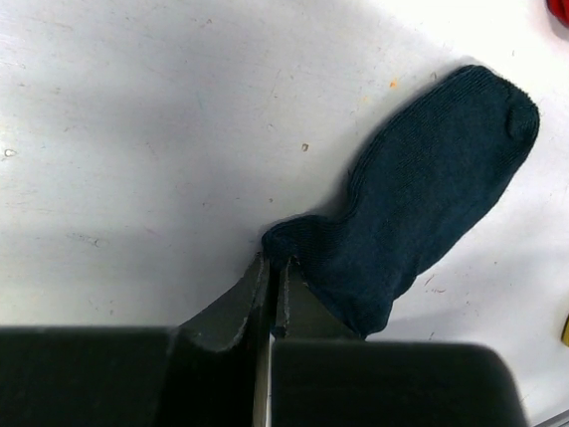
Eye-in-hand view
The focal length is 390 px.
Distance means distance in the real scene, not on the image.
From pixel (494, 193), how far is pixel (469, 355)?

18.7 centimetres.

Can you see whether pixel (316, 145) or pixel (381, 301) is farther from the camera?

Pixel (381, 301).

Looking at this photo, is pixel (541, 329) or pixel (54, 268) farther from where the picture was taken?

Pixel (541, 329).

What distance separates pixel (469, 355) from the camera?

3.2 centimetres.

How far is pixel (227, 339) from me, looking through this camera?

7.0 centimetres.

